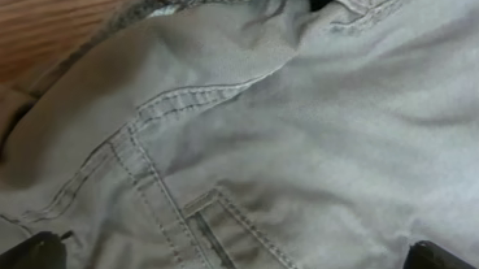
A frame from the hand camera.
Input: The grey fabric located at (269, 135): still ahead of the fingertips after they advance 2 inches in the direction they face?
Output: yes
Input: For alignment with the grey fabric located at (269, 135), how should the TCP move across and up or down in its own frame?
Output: 0.6 inches to the right, 0.9 inches down
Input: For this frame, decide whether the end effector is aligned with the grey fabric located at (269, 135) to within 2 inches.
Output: yes
